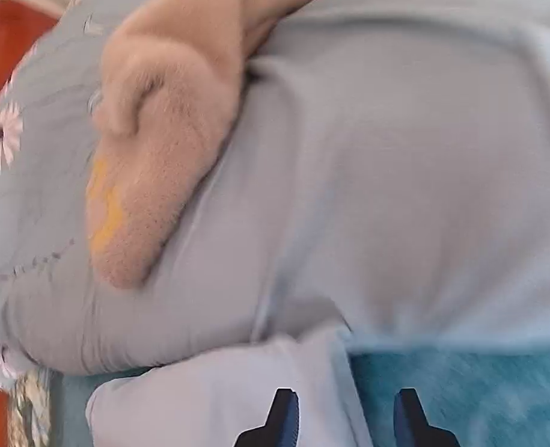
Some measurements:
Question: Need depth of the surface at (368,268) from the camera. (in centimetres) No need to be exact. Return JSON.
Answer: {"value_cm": 14}

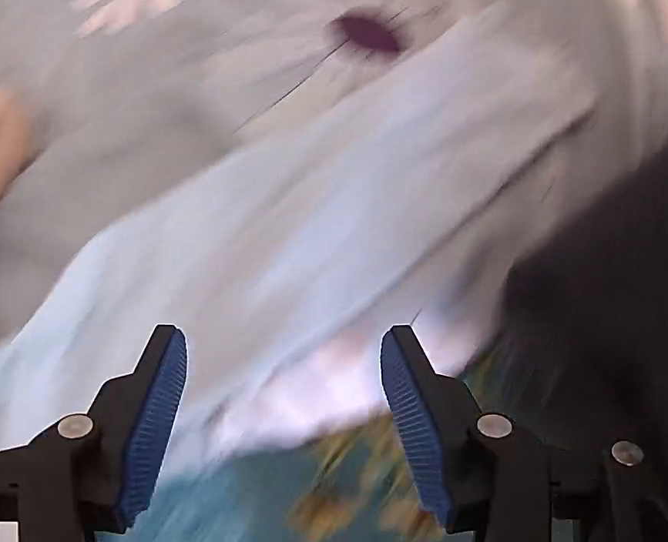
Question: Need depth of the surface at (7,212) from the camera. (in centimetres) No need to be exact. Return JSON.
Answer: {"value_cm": 30}

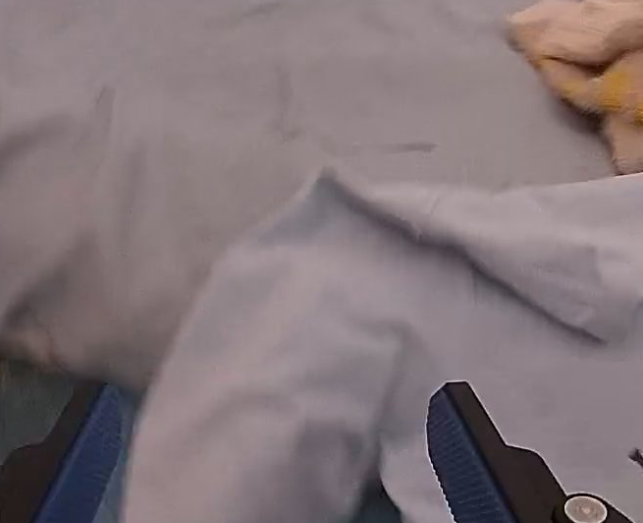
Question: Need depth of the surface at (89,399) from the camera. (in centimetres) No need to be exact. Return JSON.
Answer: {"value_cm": 10}

